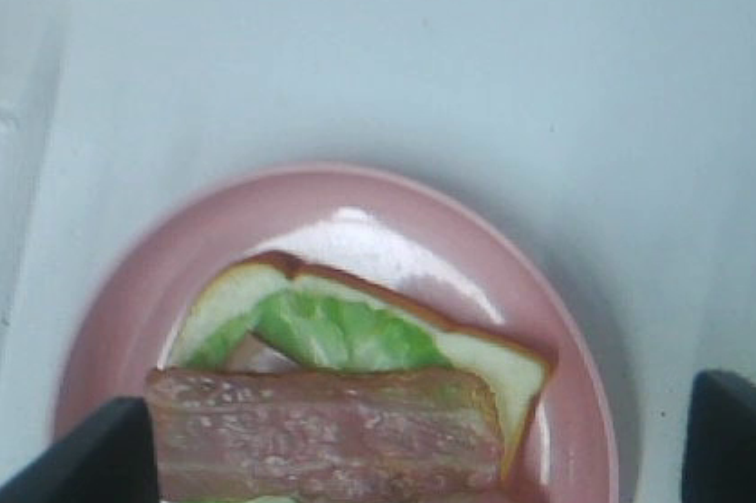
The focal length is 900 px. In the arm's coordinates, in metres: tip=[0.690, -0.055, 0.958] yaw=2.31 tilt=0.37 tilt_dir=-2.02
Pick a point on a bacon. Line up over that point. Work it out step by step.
Bacon: at (386, 436)
Going straight down, the gripper lands at: (471, 289)
Error right in the picture ~ -0.027 m
Error up in the picture ~ -0.049 m
Picture right, in the arm's axes = (cos(yaw), sin(yaw)) = (cos(2.31), sin(2.31)) = (-0.674, 0.739)
Picture up, in the arm's axes = (-sin(yaw), cos(yaw)) = (-0.739, -0.674)
Move = error right * picture right + error up * picture up = -0.027 * (-0.674, 0.739) + (-0.049) * (-0.739, -0.674) = (0.054, 0.013) m
Target = tip + move = (0.690, -0.055) + (0.054, 0.013) = (0.744, -0.042) m
Length of the move = sqrt(0.054**2 + 0.013**2) = 0.056 m
Lined up already (within 0.02 m)? 0.056 >= 0.02, so no
